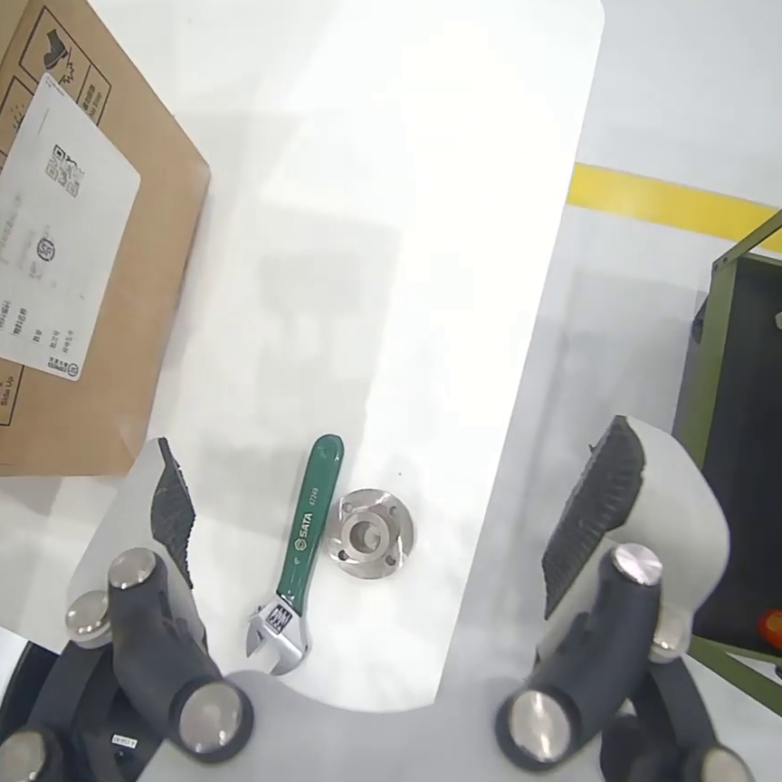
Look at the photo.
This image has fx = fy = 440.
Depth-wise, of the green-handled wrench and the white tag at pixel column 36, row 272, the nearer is the white tag.
